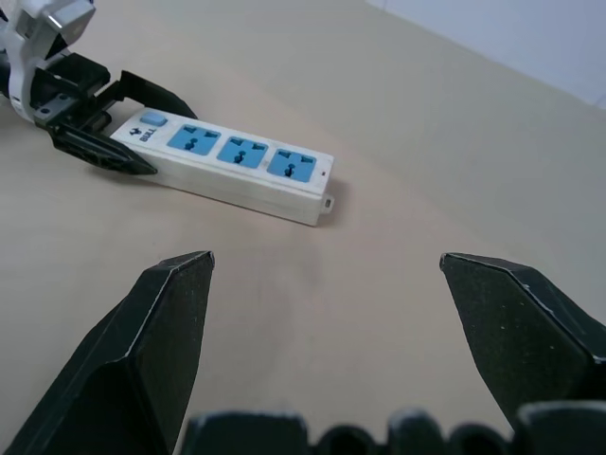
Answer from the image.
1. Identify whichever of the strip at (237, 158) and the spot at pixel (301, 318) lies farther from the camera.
It would be the strip at (237, 158).
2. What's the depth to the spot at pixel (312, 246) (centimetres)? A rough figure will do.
Around 30 centimetres.
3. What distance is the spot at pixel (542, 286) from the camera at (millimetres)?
I'd estimate 70 millimetres.
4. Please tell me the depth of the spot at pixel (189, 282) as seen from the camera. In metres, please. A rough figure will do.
About 0.08 metres from the camera.
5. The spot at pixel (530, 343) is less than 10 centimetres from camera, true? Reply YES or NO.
YES
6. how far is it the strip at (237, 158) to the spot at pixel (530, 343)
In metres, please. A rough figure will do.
Just about 0.26 metres.
